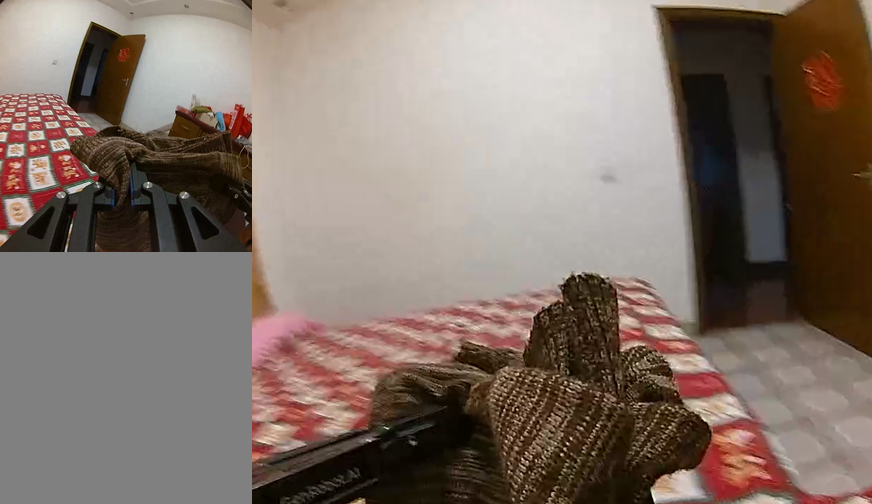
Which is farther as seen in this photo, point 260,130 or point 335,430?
point 260,130

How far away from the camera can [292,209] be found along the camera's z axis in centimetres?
221.2

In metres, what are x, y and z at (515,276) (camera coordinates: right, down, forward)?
(-0.261, 0.131, 2.423)

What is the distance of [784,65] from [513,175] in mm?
1831

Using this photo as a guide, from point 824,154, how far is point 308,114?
9.744ft

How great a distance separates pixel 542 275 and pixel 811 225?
1.69m

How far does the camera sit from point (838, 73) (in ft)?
6.12

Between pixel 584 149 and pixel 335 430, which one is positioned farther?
pixel 584 149

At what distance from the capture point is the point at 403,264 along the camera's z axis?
2.35 m

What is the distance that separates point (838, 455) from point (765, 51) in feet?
8.78

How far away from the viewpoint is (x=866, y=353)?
1.93m

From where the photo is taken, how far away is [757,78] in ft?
9.24

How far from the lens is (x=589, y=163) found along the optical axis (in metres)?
2.42

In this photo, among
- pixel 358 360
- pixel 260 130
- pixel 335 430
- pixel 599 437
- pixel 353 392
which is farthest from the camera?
pixel 260 130

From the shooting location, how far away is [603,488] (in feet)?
0.27

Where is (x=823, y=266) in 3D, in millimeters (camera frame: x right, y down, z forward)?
(1582, 5, 2326)

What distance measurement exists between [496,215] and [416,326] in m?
1.12

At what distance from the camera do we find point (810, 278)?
247.5 cm

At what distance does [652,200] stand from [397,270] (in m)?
1.48

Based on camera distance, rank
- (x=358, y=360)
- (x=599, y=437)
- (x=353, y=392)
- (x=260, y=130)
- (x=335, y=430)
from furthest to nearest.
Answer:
(x=260, y=130), (x=358, y=360), (x=353, y=392), (x=335, y=430), (x=599, y=437)

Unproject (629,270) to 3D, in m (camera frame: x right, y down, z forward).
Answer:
(0.384, 0.105, 2.470)

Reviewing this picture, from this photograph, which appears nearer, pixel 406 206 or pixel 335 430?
pixel 335 430

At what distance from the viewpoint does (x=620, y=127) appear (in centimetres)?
240.9
